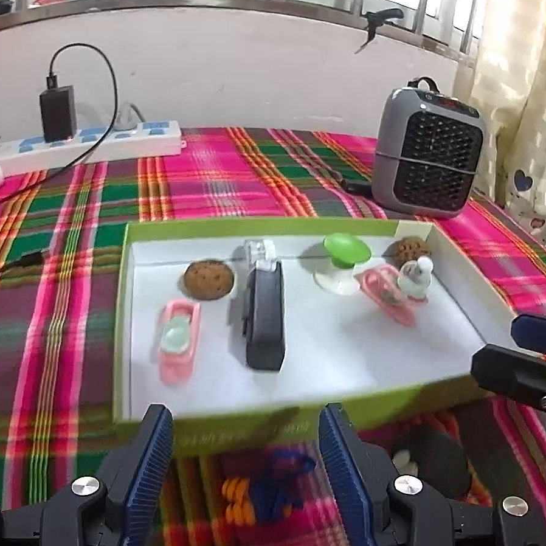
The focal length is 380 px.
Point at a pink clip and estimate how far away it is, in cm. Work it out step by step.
Position in the image: (378, 281)
Endpoints: (373, 267), (398, 323)
Apparent size = sqrt((398 - 373)**2 + (323 - 267)**2) = 61 px
Real size ~ 4.1 cm
Distance from the camera = focal length * real size / apparent size = 380 * 4.1 / 61 = 25.5 cm
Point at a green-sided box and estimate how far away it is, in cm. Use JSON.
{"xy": [209, 432], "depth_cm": 14.5}
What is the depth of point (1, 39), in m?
0.36
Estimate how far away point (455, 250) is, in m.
0.25
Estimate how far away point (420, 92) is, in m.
0.28
